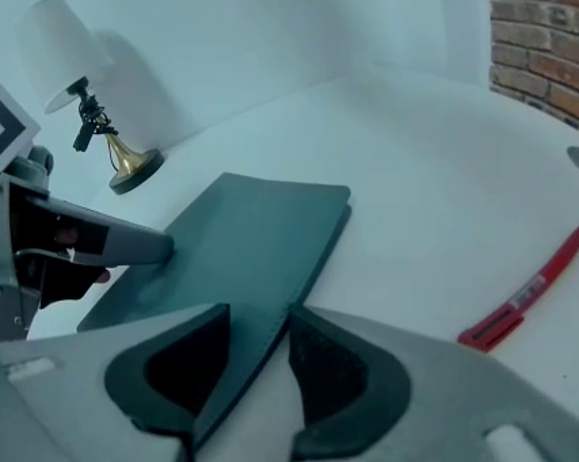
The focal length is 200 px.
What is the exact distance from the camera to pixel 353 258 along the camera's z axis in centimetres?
13.5

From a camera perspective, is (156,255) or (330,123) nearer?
(156,255)

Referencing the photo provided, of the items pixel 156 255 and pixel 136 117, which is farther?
pixel 136 117

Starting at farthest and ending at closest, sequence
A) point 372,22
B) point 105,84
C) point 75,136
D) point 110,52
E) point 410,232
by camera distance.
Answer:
point 372,22 → point 75,136 → point 105,84 → point 110,52 → point 410,232

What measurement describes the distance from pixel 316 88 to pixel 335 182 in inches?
13.88

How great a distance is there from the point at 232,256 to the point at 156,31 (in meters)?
0.481

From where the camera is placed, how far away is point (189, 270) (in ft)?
0.477

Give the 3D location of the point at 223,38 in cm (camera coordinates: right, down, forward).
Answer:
(-12.8, -40.1, 30.1)

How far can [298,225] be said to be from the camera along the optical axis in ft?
0.496

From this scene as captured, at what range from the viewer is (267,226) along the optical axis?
15.4 cm

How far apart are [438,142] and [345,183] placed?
12.1 cm

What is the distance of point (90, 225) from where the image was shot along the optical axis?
95 millimetres

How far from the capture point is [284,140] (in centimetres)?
27.0

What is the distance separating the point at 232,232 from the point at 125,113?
0.451 metres

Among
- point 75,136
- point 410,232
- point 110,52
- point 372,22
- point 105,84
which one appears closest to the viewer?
point 410,232

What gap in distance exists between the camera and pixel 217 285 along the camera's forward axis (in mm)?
138

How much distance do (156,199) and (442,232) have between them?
0.334 metres

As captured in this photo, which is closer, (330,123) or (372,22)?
(330,123)

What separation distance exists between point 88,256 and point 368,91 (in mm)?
453

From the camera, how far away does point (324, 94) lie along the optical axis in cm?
36.2

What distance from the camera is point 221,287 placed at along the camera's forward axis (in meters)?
0.137

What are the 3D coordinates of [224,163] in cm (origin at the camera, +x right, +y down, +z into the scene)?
(-9.4, -9.8, 27.5)

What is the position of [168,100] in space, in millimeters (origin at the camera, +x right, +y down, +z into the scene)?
(-265, -288, 349)
